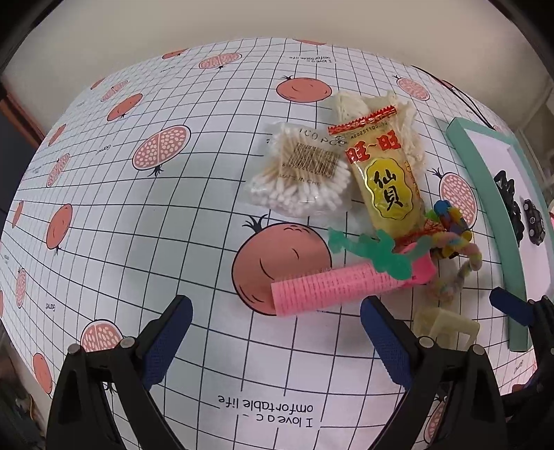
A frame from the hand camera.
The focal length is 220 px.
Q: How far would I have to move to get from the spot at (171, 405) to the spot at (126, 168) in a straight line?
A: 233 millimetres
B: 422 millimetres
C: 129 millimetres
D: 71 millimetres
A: A
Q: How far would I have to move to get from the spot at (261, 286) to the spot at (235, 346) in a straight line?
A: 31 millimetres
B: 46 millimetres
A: B
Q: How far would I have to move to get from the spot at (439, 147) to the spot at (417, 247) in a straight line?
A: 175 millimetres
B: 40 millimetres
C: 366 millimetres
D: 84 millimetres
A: A
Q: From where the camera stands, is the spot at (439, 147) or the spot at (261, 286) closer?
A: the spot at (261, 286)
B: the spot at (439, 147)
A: A
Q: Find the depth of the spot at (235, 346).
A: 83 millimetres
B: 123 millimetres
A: B
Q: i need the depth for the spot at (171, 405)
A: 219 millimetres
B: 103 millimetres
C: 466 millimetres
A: B
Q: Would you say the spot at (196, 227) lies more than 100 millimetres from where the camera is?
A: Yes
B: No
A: A
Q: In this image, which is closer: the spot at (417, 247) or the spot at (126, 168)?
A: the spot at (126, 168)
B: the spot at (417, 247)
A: B
